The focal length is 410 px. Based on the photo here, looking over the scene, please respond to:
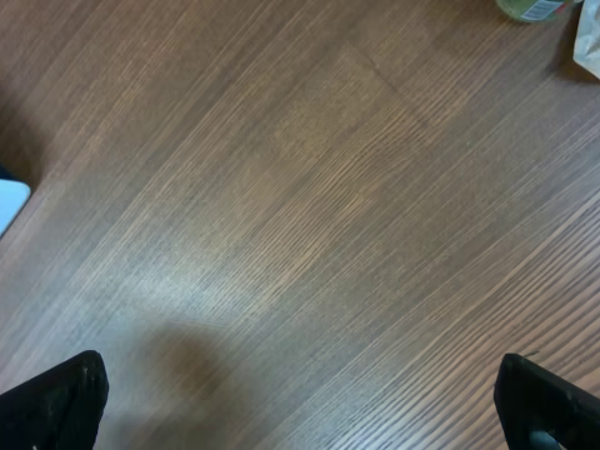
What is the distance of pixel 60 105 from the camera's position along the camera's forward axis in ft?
1.172

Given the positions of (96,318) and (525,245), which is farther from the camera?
(96,318)

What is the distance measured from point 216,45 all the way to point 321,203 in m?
0.156

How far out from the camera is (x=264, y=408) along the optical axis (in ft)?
1.205

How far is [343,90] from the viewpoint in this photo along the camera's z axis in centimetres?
32.3

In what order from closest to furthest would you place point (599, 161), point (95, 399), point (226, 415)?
point (95, 399) → point (599, 161) → point (226, 415)

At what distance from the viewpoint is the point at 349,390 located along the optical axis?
1.162 feet

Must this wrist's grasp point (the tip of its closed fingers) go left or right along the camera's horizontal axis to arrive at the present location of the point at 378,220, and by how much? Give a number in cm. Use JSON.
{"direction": "right", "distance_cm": 6.4}

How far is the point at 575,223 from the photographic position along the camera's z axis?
313mm

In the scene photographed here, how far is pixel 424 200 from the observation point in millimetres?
325

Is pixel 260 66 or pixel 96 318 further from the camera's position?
pixel 96 318

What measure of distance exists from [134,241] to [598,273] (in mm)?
387

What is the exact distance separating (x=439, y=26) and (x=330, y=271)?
0.211 metres

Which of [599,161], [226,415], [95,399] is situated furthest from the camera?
[226,415]

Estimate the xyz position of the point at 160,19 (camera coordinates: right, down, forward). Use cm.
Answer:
(-11.6, -17.1, 33.6)

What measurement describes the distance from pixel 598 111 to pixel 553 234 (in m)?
0.097

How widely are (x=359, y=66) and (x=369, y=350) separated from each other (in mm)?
235

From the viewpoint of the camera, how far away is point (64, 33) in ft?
1.143

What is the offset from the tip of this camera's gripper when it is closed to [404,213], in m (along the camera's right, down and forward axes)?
(0.085, -0.044, 0.234)

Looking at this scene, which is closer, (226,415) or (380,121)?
(380,121)

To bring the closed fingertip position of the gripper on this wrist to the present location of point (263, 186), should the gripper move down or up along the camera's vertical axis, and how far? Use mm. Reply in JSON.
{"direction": "up", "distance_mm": 67}

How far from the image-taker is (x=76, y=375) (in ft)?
0.273

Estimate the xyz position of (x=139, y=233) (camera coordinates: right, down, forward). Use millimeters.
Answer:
(-143, 7, 362)

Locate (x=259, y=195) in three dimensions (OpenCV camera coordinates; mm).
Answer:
(-34, -25, 343)

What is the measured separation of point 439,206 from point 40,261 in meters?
0.363

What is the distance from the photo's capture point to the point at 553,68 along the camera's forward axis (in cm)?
30.1

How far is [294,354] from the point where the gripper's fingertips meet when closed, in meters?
0.274
